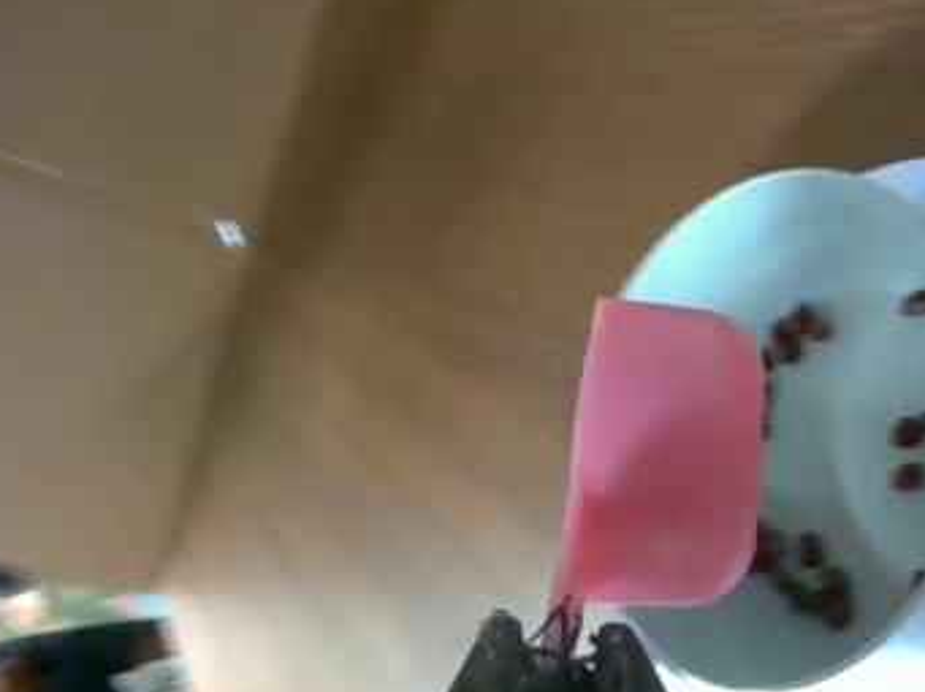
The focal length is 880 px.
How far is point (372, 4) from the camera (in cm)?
79.1
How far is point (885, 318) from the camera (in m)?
0.228
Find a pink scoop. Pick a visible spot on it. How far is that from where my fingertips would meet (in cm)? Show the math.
Where the fingertips would meet: at (573, 667), depth ~ 9.5 cm
Pink scoop: at (671, 394), depth ~ 11.0 cm
Ahead = object depth - fingertip depth = 11.0 - 9.5 = 1.5 cm
Right of the fingertips ~ 1.2 cm
Down from the fingertips ~ -2.8 cm
Straight-line distance = sqrt(ahead**2 + right**2 + down**2) = sqrt(1.5**2 + 1.2**2 + (-2.8)**2) = 3.4 cm
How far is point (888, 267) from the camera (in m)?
0.222
